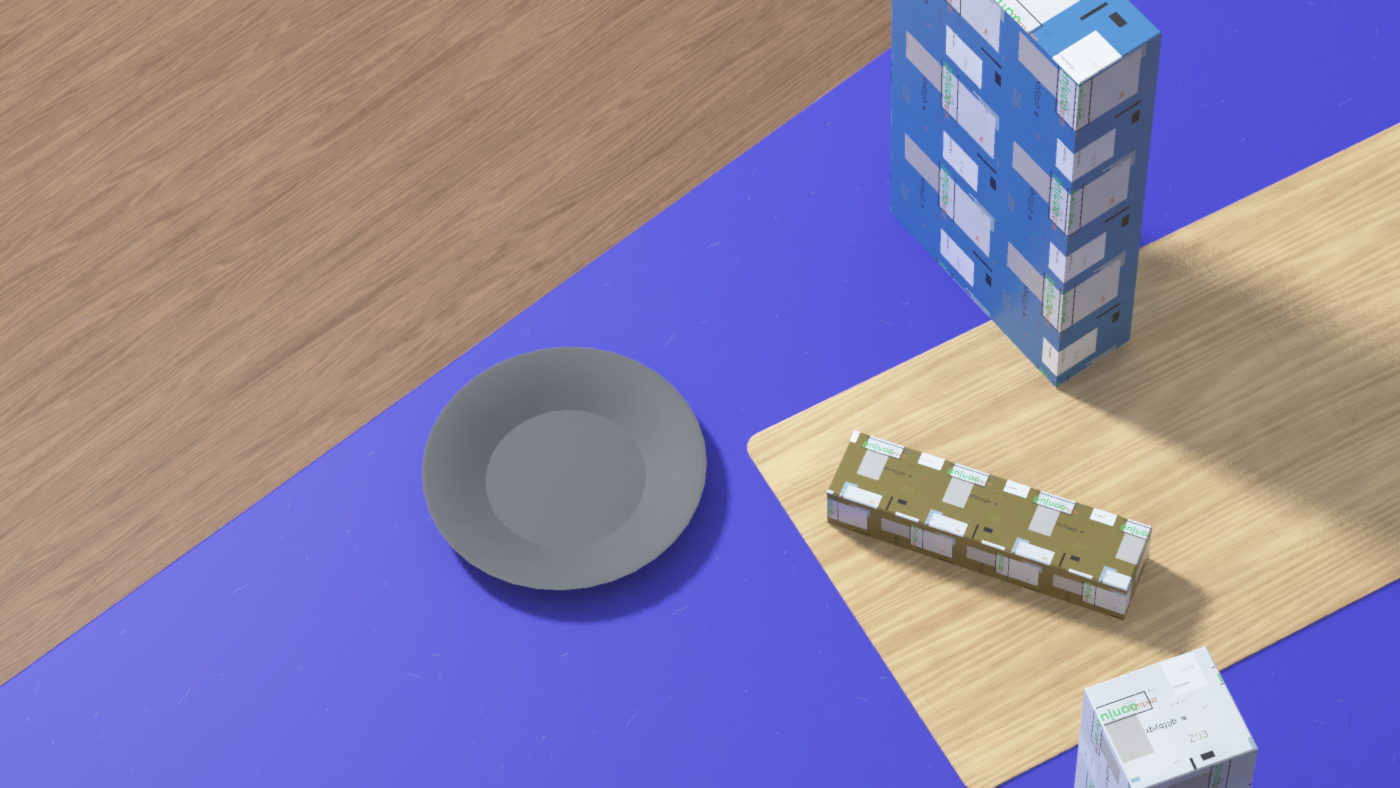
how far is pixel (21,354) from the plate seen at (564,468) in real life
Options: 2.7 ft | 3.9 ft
3.9 ft
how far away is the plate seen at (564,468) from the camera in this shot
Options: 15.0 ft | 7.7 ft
7.7 ft
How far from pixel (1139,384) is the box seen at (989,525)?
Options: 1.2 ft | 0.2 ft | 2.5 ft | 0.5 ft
0.5 ft
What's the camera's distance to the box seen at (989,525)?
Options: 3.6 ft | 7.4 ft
7.4 ft
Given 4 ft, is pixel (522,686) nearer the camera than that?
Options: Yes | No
No
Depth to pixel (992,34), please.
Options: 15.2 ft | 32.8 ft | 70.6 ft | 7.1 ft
7.1 ft
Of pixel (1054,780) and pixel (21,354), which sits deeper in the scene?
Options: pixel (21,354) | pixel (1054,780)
pixel (21,354)
